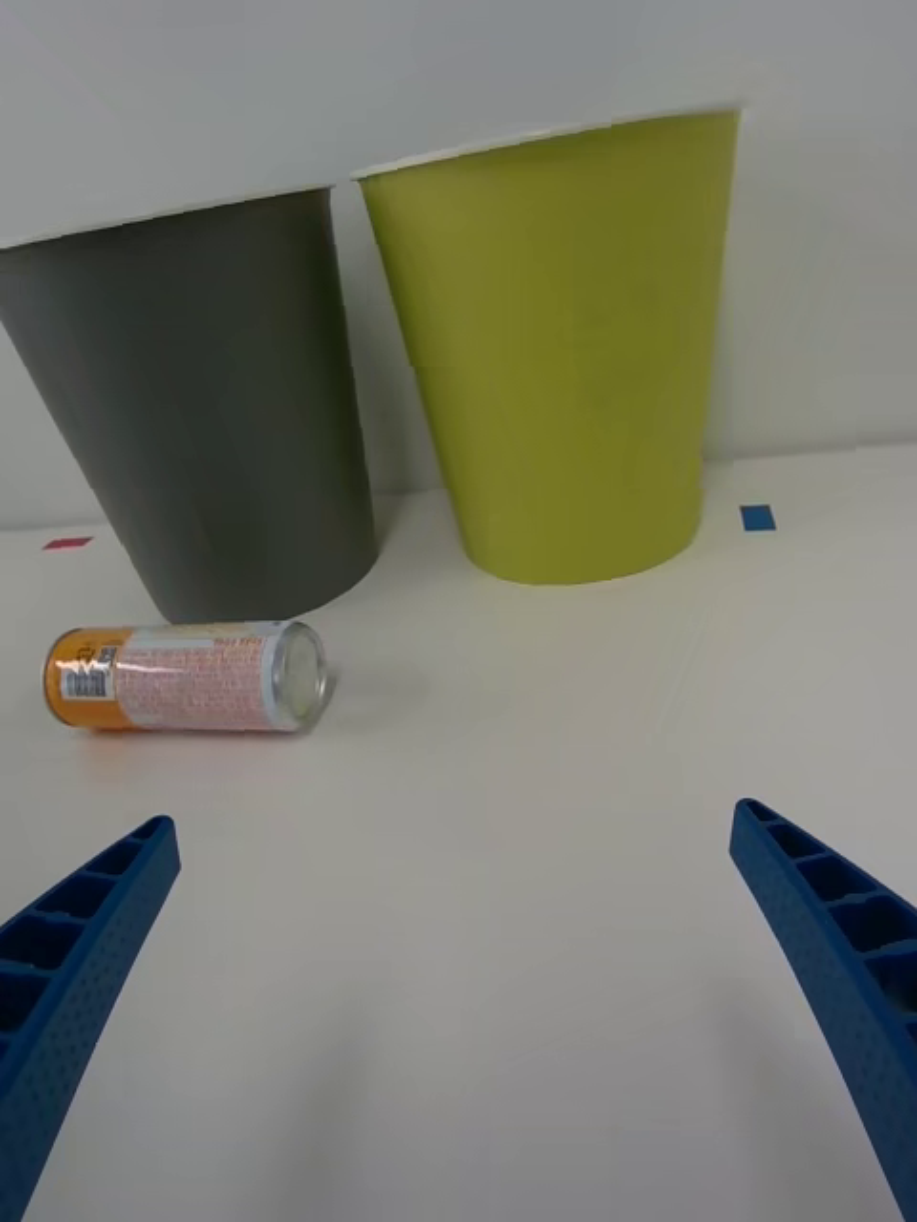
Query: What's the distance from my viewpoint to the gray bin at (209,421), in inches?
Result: 16 inches
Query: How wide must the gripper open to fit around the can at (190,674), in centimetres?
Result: 5 centimetres
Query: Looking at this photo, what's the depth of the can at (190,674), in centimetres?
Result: 35 centimetres
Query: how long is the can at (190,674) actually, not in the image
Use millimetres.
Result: 141 millimetres
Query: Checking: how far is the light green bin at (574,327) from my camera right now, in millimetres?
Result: 361 millimetres
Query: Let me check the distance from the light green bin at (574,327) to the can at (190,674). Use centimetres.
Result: 25 centimetres
